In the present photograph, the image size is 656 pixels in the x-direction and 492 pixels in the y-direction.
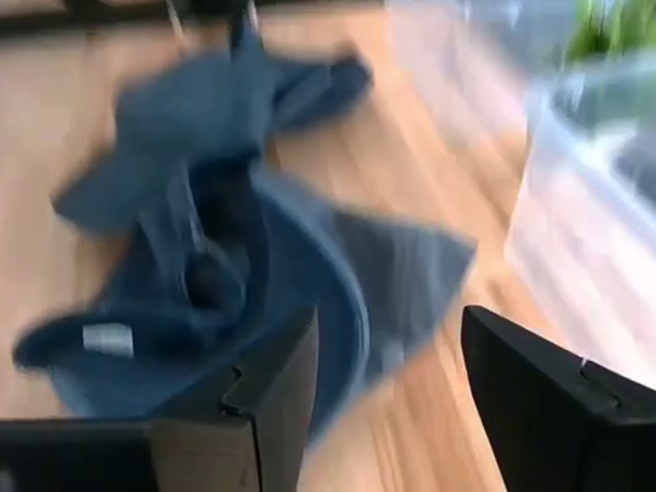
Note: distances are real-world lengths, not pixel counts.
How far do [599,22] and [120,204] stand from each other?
38.4cm

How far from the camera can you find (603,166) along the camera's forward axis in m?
0.202

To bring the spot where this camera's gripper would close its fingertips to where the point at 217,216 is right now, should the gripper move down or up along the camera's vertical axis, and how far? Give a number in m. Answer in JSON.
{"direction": "up", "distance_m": 0.039}

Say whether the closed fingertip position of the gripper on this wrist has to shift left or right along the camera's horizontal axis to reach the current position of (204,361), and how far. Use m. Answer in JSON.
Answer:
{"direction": "left", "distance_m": 0.094}

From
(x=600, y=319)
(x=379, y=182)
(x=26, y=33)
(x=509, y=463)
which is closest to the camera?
(x=509, y=463)

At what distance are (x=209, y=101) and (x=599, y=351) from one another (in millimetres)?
324

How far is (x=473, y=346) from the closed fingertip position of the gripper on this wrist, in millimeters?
20

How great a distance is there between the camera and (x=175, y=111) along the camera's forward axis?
33.6 centimetres

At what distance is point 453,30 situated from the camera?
1.205 feet

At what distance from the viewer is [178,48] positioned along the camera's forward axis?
1.947 ft

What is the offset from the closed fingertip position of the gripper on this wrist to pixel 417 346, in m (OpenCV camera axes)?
(0.043, 0.050, 0.188)

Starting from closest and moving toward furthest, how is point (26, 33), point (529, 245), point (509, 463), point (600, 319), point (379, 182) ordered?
point (509, 463) < point (600, 319) < point (529, 245) < point (379, 182) < point (26, 33)

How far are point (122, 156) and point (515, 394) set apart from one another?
1.121 ft

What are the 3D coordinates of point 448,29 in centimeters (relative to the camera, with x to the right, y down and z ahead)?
(10.4, -18.7, 37.3)

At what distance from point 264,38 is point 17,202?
360mm

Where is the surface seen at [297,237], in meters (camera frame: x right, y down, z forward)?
(-0.018, -0.005, 0.272)

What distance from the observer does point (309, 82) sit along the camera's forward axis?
443 mm

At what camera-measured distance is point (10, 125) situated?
1.653 ft

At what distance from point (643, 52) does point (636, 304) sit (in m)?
0.198

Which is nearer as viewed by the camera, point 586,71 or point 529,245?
point 586,71

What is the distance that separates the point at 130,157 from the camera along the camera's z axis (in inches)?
13.44

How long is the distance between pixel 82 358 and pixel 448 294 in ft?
0.781

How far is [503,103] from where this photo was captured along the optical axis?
42.7 cm

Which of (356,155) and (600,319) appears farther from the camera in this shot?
(356,155)

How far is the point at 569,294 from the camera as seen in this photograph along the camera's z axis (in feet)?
0.926

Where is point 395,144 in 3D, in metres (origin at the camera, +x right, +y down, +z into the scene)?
(0.071, -0.105, 0.454)

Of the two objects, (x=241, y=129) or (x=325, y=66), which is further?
(x=325, y=66)
